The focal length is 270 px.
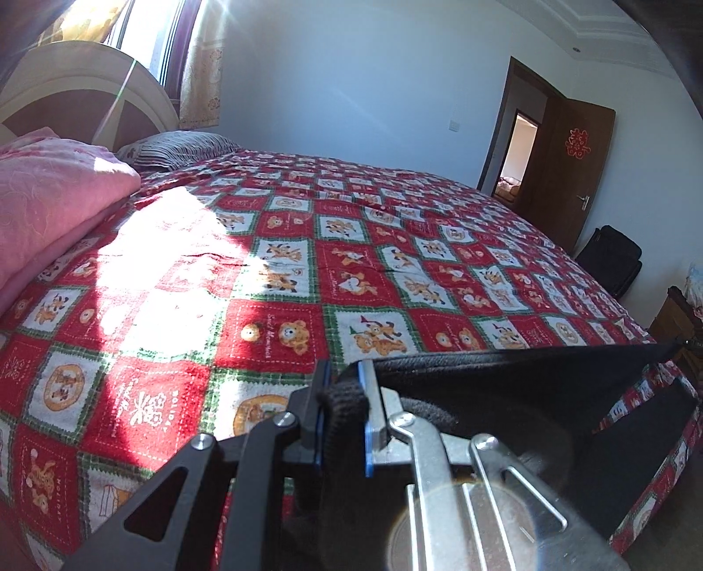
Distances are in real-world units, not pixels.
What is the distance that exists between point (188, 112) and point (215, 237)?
1.371 m

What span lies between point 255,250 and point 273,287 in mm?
93

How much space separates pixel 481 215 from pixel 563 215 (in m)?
2.070

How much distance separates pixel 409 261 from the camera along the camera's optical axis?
0.403 m

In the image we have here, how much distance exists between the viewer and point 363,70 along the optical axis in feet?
5.011

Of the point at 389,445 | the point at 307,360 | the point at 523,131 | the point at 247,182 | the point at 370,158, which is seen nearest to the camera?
the point at 389,445

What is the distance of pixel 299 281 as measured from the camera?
12.16 inches

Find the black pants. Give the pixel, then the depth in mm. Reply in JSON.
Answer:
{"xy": [505, 387], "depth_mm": 137}

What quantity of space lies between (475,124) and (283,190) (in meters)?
2.284

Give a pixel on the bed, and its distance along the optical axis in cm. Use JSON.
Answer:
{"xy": [395, 245], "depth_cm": 43.8}

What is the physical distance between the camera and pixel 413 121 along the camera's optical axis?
1.841 meters

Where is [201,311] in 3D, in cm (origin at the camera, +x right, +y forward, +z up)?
(-13.7, 23.5, -1.1)

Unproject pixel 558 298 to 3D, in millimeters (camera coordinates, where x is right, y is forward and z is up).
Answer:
(460, 440, 2)

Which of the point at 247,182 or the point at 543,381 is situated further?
the point at 247,182

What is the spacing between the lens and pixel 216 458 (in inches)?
2.43

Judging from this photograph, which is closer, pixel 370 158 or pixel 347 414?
pixel 347 414

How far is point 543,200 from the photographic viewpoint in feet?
7.072

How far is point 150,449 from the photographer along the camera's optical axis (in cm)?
12.1

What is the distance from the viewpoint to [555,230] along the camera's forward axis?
2.045 meters
